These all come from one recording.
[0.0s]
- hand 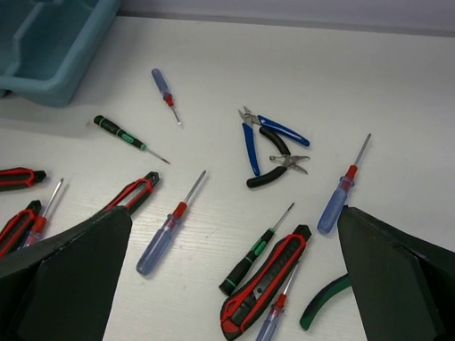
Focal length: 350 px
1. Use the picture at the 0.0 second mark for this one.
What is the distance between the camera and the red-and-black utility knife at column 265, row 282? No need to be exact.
about 41 cm
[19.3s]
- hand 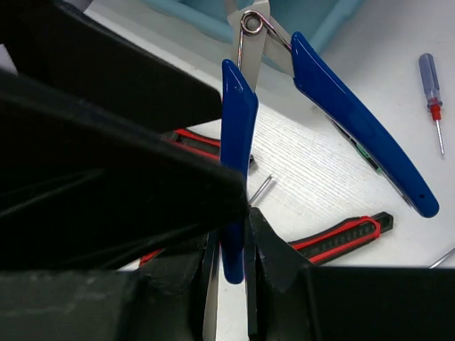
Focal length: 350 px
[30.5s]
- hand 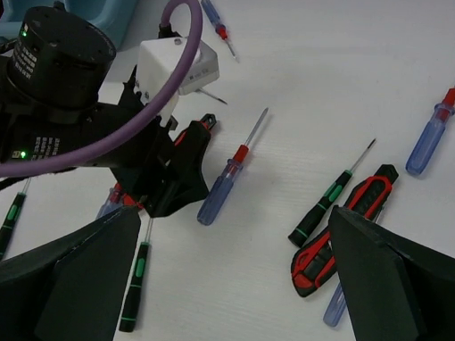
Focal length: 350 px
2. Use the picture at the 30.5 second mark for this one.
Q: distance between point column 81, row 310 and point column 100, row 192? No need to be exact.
about 39 cm
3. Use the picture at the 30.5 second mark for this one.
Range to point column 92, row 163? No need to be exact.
about 29 cm
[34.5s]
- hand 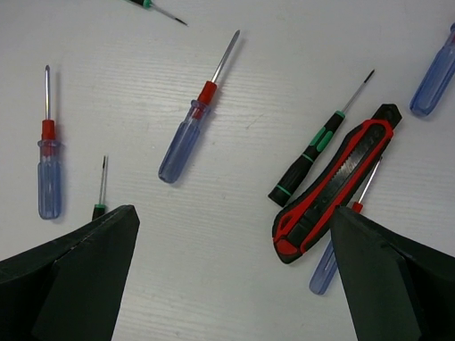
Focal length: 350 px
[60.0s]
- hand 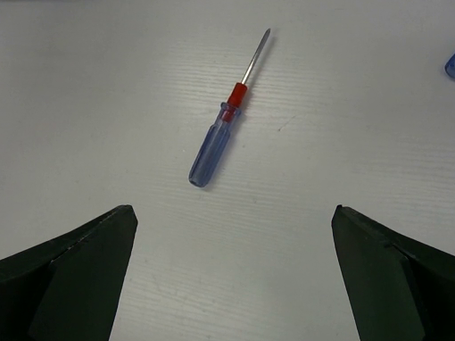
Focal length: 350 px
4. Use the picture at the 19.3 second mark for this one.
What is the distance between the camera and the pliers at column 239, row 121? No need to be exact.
about 14 cm
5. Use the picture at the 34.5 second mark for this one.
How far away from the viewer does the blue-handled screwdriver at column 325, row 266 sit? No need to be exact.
about 29 cm
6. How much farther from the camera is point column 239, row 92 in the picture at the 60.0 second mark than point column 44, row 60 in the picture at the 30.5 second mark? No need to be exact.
11 cm
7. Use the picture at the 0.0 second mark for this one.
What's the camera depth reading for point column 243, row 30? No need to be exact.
about 63 cm
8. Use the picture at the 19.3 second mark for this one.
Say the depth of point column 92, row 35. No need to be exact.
about 13 cm
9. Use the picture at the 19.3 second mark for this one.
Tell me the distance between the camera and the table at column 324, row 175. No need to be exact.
about 41 cm
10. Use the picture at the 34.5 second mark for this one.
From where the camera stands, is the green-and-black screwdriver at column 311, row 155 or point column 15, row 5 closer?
the green-and-black screwdriver at column 311, row 155
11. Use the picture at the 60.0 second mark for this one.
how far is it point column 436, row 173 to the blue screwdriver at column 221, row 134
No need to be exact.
about 18 cm
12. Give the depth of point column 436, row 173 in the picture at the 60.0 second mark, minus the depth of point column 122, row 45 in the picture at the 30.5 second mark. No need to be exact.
-27 cm
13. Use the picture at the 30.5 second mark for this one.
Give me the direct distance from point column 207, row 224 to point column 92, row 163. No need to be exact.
about 16 cm
